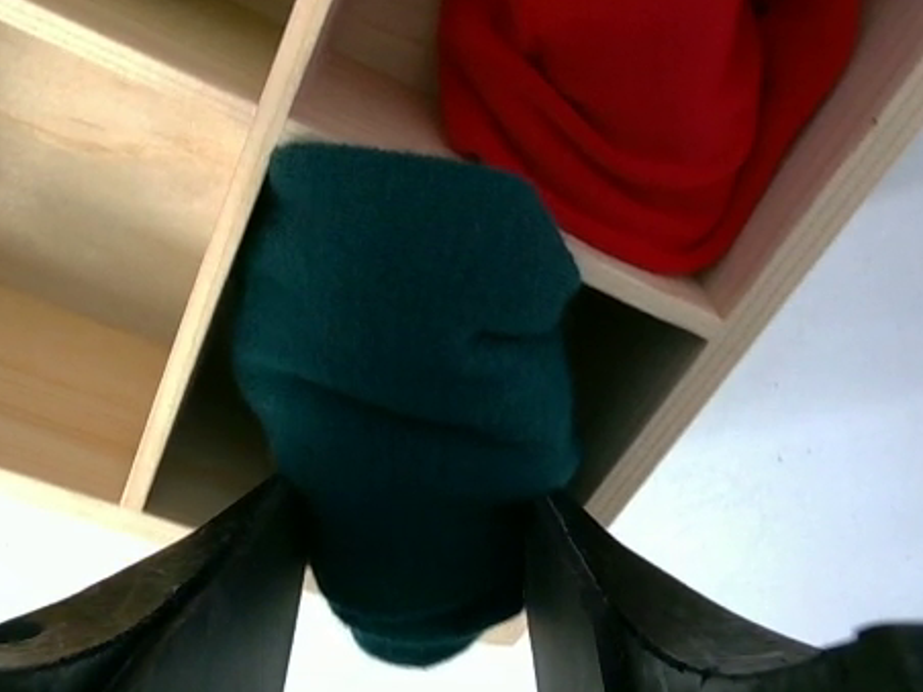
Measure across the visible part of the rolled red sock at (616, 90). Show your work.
Actual size ~ 5.7 cm
Opposite edges: (440, 90), (830, 90)
Size in the image = 830 - 440 = 390 px
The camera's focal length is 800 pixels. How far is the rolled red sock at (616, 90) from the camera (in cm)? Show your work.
Distance from the camera = focal length * actual size / size in the image = 800 * 5.7 / 390 = 11.7 cm
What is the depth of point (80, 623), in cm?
7.9
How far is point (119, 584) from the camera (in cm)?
9.2
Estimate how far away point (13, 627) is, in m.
0.08
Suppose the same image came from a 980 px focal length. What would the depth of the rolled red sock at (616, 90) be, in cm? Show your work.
Distance from the camera = focal length * actual size / size in the image = 980 * 5.7 / 390 = 14.3 cm
